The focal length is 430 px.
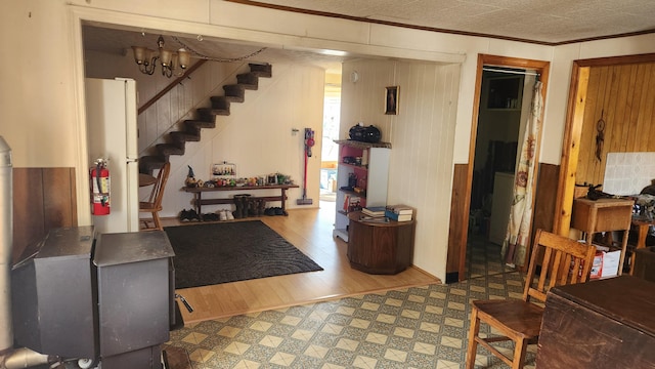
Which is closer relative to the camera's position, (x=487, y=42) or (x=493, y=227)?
(x=487, y=42)

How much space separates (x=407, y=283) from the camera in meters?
4.05

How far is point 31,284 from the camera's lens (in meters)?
1.91

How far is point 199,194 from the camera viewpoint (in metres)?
6.26

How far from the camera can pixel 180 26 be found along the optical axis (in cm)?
275

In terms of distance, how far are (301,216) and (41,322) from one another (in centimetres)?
488

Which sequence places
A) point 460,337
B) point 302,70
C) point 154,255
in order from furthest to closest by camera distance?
point 302,70
point 460,337
point 154,255

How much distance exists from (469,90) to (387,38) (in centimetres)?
95

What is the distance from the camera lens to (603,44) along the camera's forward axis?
3.79 m

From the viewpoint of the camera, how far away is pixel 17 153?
8.09 ft

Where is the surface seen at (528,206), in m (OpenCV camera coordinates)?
(2.02, 0.22, 4.30)

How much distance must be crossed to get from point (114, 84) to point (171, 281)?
147cm

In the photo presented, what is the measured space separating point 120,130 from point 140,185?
5.73ft

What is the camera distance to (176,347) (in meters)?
2.76

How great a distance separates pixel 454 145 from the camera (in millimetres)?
3906

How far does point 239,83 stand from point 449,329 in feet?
15.6

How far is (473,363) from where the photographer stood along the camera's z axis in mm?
2562

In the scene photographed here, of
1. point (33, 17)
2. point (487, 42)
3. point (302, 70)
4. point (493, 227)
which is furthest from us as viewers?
point (302, 70)

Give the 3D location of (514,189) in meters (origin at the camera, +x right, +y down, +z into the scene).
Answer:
(1.92, 0.05, 4.40)

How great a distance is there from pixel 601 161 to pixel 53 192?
5.00 m

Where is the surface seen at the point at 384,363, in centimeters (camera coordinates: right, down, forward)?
(36, 113, 271)

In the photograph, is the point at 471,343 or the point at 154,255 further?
the point at 471,343
